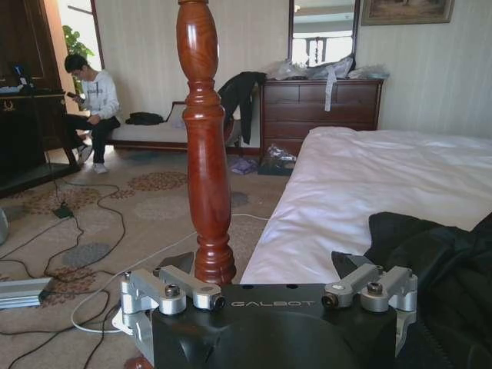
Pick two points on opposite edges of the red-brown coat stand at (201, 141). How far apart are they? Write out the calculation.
Real size: about 7.3 cm
Edge pixels: (188, 143), (223, 140)
Size in the image = sqrt((223 - 188)^2 + (143 - 140)^2) = 35 px
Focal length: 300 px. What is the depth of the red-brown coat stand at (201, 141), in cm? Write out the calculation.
Distance = focal length * real size / size in the image = 300 * 7.3 / 35 = 62.6 cm
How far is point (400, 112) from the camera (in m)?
3.258
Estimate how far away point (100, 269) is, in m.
1.523
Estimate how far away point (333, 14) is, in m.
3.062
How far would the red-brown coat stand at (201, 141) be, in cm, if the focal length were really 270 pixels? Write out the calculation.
Distance = focal length * real size / size in the image = 270 * 7.3 / 35 = 56.3 cm
